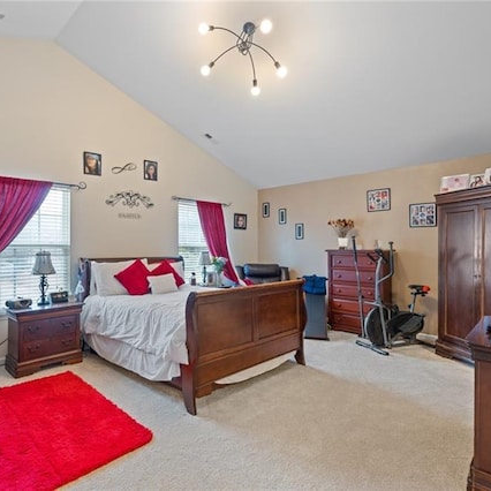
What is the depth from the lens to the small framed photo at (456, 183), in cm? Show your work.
Edge pixels: (439, 184), (469, 181)
Actual size across the line of sight ≈ 37.5 cm
Apparent size = sqrt((469 - 439)^2 + (184 - 181)^2) = 30 px
Focal length ≈ 340 px
Depth = focal length * actual size / apparent size = 340 * 37.5 / 30 = 425.0 cm
